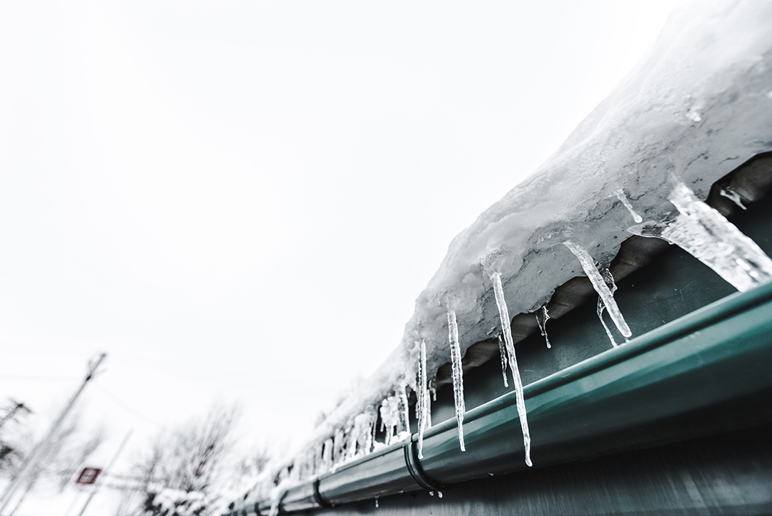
Using depth, how far is the gutter bracket at [418, 469] from the surface at [703, 154]? Answer in centimetres. No need to be exact. Reply in plain English.
Answer: Between the gutter bracket at [418, 469] and the surface at [703, 154], the distance is 70 cm.
what depth is the icicle at [512, 361] at
Answer in centimetres. No need to be exact. Reply in plain English.
Answer: The estimated depth of the icicle at [512, 361] from the camera is 61 cm.
If I'm looking through this camera, how far away is the gutter bracket at [418, 469]? Answer in centimetres. No need to be exact. Reply in plain English.
Answer: The gutter bracket at [418, 469] has a depth from the camera of 80 cm.
please estimate depth for the surface at [715, 240]
Answer in centimetres. No need to be exact. Reply in plain English.
Answer: The distance from the camera to the surface at [715, 240] is 44 cm.
Based on this photo, what's the distance between the icicle at [512, 361] and the surface at [602, 406]? Answer in centimetres. No need to be exact. Reply in plain English.
Answer: The actual distance between the icicle at [512, 361] and the surface at [602, 406] is close to 17 cm.
How far back from the lens is the surface at [674, 225]? Answer in centimetres. No need to be exact. Reply in plain English.
Answer: The picture puts the surface at [674, 225] at a depth of 48 cm.
